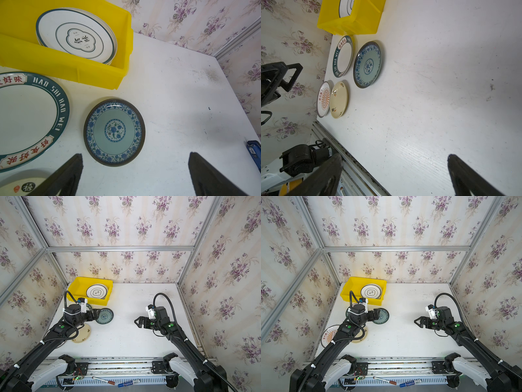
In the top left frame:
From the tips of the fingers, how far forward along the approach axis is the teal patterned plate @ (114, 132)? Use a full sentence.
The forward distance from the fingertips along the tool axis to the teal patterned plate @ (114, 132) is 5.9 inches.
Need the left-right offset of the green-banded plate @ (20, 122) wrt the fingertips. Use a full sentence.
Measured sideways from the fingers, the position of the green-banded plate @ (20, 122) is 9.0 inches left.
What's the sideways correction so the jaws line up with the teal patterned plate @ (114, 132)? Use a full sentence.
The sideways correction needed to align the end effector with the teal patterned plate @ (114, 132) is 2.1 inches left.
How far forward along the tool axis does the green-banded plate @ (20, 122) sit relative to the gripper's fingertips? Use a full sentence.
The approach depth from the fingertips to the green-banded plate @ (20, 122) is about 4.5 inches.
